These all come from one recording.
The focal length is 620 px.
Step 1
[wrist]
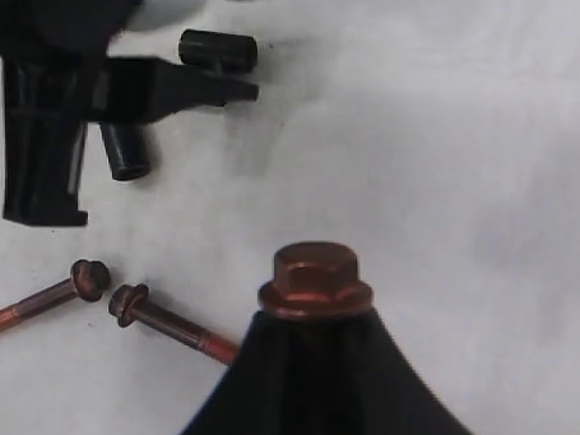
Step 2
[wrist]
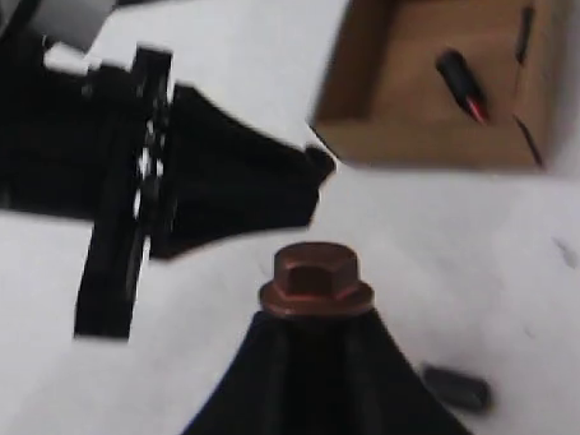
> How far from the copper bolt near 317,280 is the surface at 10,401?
Looks like 45.2 centimeters.
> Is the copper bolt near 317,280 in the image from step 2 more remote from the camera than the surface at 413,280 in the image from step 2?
No
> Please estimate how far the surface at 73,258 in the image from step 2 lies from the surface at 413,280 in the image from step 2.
Just about 28.3 centimeters.
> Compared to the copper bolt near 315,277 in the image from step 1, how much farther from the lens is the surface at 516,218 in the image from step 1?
I'd say 15.4 centimeters.
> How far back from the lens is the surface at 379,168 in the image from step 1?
Looks like 27.4 centimeters.
